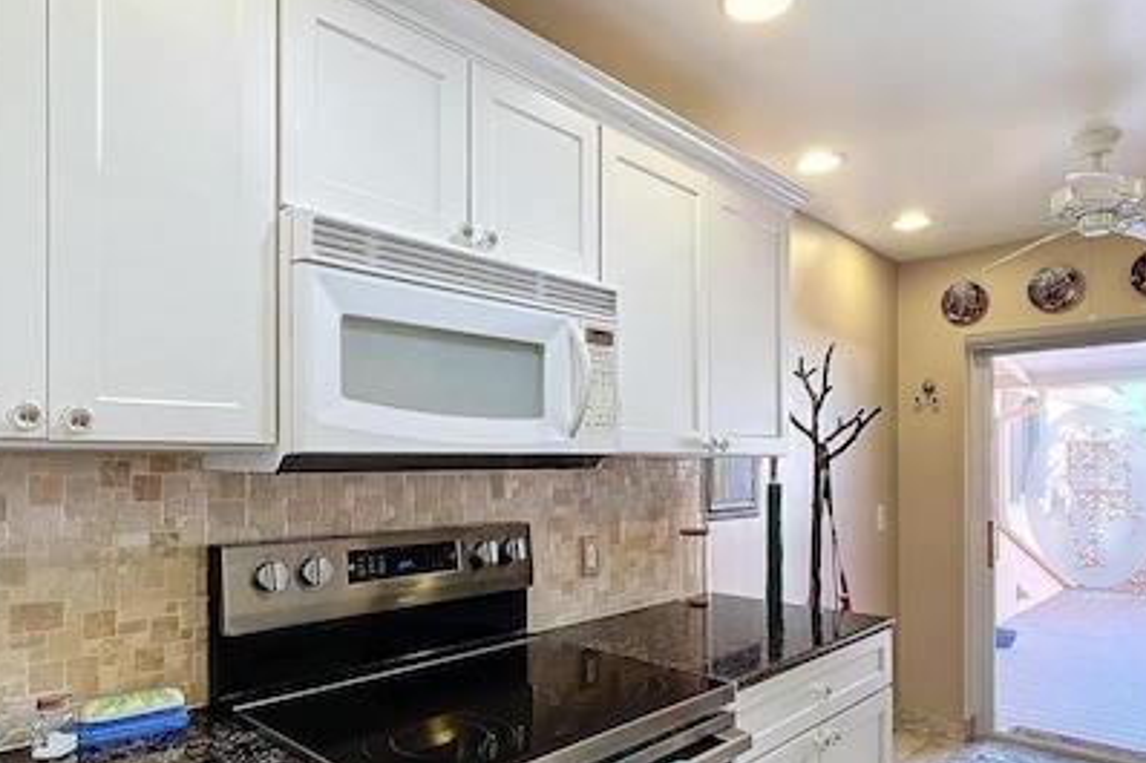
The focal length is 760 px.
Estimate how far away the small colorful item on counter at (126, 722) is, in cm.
137.3
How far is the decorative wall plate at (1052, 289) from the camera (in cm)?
373.6
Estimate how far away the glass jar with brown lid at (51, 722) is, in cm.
129.8
